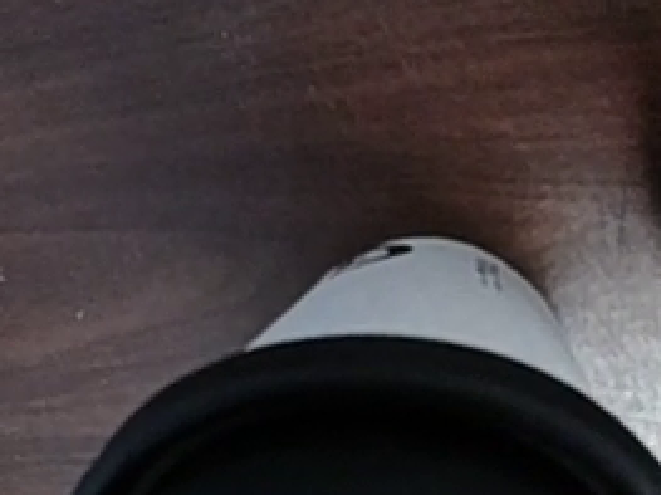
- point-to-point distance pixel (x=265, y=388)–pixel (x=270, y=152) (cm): 11.3
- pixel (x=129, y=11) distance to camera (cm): 19.1
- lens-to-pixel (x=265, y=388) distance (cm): 8.9
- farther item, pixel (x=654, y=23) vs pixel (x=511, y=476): pixel (x=654, y=23)
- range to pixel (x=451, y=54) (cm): 18.3
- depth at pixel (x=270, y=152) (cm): 19.5
